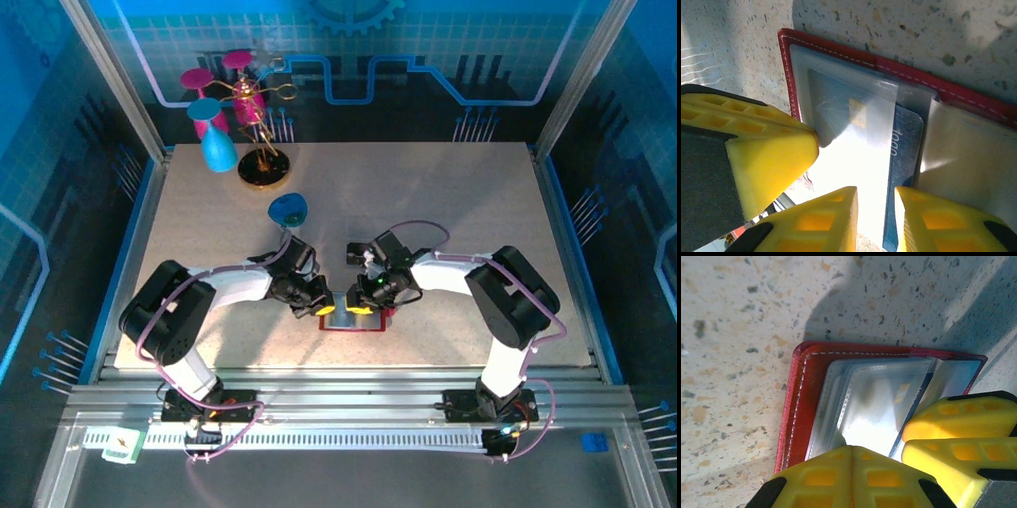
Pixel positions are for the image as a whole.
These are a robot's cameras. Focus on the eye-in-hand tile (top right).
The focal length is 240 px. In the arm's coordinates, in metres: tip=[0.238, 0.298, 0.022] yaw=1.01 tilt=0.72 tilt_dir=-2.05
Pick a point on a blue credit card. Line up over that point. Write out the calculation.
Blue credit card: at (907, 144)
Spot straight below the gripper: (888, 187)
Gap right in the picture ≈ 0.007 m
Gap up in the picture ≈ 0.026 m
Picture right, in the arm's axes = (cos(yaw), sin(yaw)) = (cos(1.01), sin(1.01)) = (0.532, 0.847)
Picture up, in the arm's axes = (-sin(yaw), cos(yaw)) = (-0.847, 0.532)
Move = gap right × picture right + gap up × picture up = 0.007 × (0.532, 0.847) + 0.026 × (-0.847, 0.532) = (-0.018, 0.020) m
New position = tip + move = (0.238, 0.298) + (-0.018, 0.020) = (0.220, 0.318) m
Length of the move = √((-0.018)² + 0.020²) = 0.027 m
Lined up before moving (within 0.02 m)? 0.027 ≥ 0.02, so no
